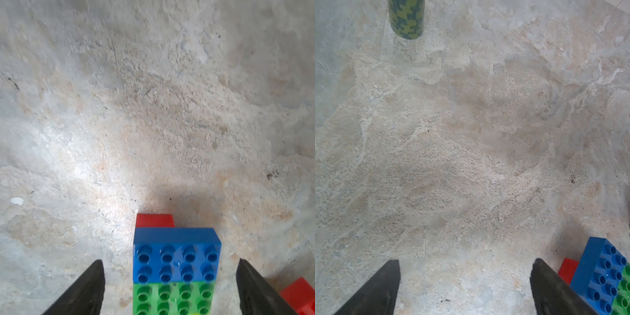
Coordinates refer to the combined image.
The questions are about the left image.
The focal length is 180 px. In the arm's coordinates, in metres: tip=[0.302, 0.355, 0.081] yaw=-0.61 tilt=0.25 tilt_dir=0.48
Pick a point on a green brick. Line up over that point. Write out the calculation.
Green brick: pixel (174, 299)
Spot straight below the gripper: (163, 227)
Error right in the picture ≈ 0.007 m
Error up in the picture ≈ -0.050 m
Picture right, in the arm's axes = (cos(yaw), sin(yaw)) = (cos(-0.61), sin(-0.61)) = (0.820, -0.573)
Picture up, in the arm's axes = (-sin(yaw), cos(yaw)) = (0.573, 0.820)
Move = error right * picture right + error up * picture up = 0.007 * (0.820, -0.573) + (-0.050) * (0.573, 0.820) = (-0.023, -0.045) m
New position = tip + move = (0.302, 0.355) + (-0.023, -0.045) = (0.279, 0.310) m
Distance to move = sqrt((-0.023)^2 + (-0.045)^2) = 0.051 m
Lined up already (within 0.02 m)? 0.051 >= 0.02, so no
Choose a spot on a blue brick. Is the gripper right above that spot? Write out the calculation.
Blue brick: pixel (175, 256)
Spot straight below the gripper: (163, 227)
Error right in the picture ≈ 0.007 m
Error up in the picture ≈ -0.013 m
Picture right, in the arm's axes = (cos(yaw), sin(yaw)) = (cos(-0.61), sin(-0.61)) = (0.820, -0.573)
Picture up, in the arm's axes = (-sin(yaw), cos(yaw)) = (0.573, 0.820)
Move = error right * picture right + error up * picture up = 0.007 * (0.820, -0.573) + (-0.013) * (0.573, 0.820) = (-0.002, -0.015) m
New position = tip + move = (0.302, 0.355) + (-0.002, -0.015) = (0.300, 0.340) m
Distance to move = sqrt((-0.002)^2 + (-0.015)^2) = 0.015 m
Lined up (within 0.02 m)? 0.015 < 0.02, so yes
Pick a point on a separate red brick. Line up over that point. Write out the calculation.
Separate red brick: pixel (305, 296)
Spot straight below the gripper: (163, 227)
Error right in the picture ≈ 0.125 m
Error up in the picture ≈ -0.069 m
Picture right, in the arm's axes = (cos(yaw), sin(yaw)) = (cos(-0.61), sin(-0.61)) = (0.820, -0.573)
Picture up, in the arm's axes = (-sin(yaw), cos(yaw)) = (0.573, 0.820)
Move = error right * picture right + error up * picture up = 0.125 * (0.820, -0.573) + (-0.069) * (0.573, 0.820) = (0.063, -0.128) m
New position = tip + move = (0.302, 0.355) + (0.063, -0.128) = (0.365, 0.227) m
Distance to move = sqrt(0.063^2 + (-0.128)^2) = 0.143 m
Lined up already (within 0.02 m)? 0.143 >= 0.02, so no
